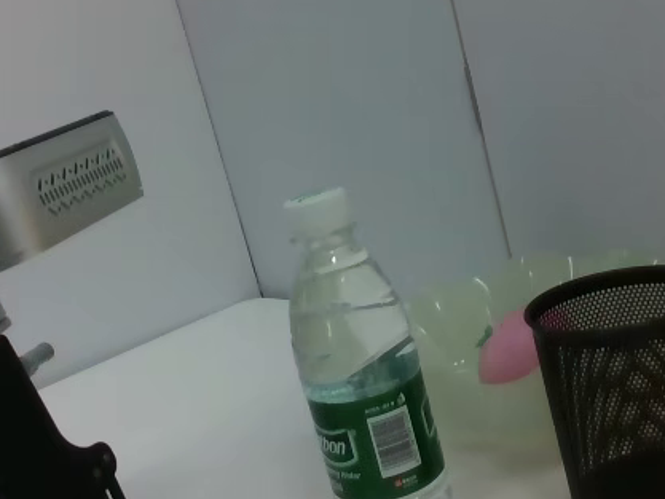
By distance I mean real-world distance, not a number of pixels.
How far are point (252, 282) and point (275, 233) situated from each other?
87 millimetres

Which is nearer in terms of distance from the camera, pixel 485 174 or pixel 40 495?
pixel 40 495

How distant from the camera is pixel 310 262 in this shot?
46.5 cm

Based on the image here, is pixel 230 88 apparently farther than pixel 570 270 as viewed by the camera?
Yes

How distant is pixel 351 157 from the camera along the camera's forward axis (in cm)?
86.4

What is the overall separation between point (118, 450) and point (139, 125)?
39.9cm

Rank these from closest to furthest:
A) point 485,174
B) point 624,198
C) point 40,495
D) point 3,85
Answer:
point 40,495 → point 624,198 → point 485,174 → point 3,85

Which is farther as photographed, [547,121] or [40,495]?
[547,121]

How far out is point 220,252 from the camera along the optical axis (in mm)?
1053

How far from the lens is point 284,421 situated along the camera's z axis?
0.690 metres

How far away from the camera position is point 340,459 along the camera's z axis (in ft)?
1.553

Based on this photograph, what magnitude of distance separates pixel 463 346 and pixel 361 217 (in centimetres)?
23.9

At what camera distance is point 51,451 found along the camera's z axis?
43.0 centimetres

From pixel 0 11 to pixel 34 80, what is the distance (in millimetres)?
69

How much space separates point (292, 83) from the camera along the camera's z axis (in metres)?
0.898

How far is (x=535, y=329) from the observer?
43.5cm

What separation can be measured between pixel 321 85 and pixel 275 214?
0.592 feet

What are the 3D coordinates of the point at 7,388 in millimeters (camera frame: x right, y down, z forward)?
(-141, 60, 418)

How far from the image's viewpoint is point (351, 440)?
1.525ft

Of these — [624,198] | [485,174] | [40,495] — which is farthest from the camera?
[485,174]

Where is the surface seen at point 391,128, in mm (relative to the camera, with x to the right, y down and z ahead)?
(49, -102, 808)

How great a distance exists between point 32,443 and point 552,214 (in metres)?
0.417

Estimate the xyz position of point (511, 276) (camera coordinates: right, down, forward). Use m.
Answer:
(0.128, 0.019, 0.696)
